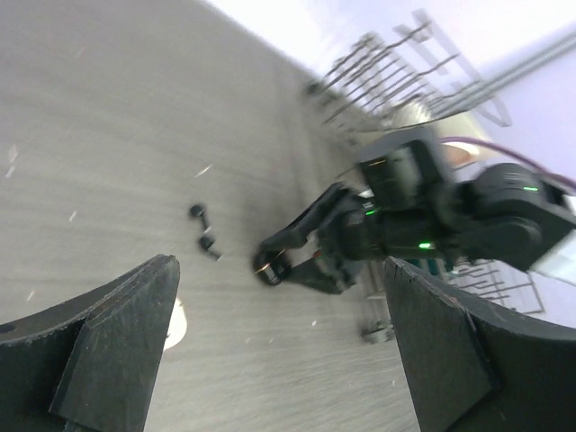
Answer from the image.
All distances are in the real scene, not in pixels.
Straight-line distance, pixel (516, 364) to pixel (209, 103): 47.7 centimeters.
Pixel (250, 261) is at a depth of 42.4 centimeters.
Looking through the camera, pixel (397, 321) is about 13.0 centimeters away.
